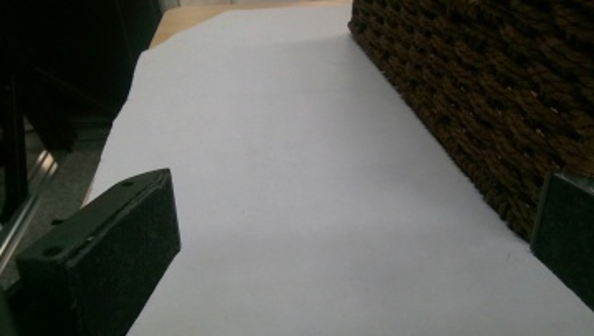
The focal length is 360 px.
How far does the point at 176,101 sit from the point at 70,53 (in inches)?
51.47

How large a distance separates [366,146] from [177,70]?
0.617ft

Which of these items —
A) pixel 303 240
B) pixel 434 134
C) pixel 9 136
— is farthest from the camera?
pixel 9 136

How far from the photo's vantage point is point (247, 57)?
0.333 meters

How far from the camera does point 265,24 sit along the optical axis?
39.6cm

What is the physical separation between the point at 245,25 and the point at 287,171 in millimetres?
247

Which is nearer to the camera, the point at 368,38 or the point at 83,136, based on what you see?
the point at 368,38

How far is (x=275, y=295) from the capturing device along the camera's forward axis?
150mm

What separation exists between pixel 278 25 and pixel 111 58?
1182mm

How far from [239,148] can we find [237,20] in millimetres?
237

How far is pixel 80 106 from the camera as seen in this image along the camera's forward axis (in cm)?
141.7

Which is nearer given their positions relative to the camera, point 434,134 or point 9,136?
point 434,134

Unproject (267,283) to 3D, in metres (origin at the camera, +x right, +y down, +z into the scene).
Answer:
(-0.013, 0.050, 0.155)

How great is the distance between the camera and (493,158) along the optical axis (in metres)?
0.171

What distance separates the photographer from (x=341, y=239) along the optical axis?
17.0 cm

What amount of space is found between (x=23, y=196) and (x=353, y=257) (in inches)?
50.17

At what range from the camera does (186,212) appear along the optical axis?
189mm

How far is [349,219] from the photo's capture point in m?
0.180

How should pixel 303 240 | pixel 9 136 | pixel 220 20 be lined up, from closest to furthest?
1. pixel 303 240
2. pixel 220 20
3. pixel 9 136

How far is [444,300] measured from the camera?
0.143 meters

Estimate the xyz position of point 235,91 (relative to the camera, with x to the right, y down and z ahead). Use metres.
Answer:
(-0.047, -0.059, 0.284)

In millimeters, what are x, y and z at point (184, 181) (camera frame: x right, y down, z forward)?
(-64, 8, 208)

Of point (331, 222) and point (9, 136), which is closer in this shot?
point (331, 222)
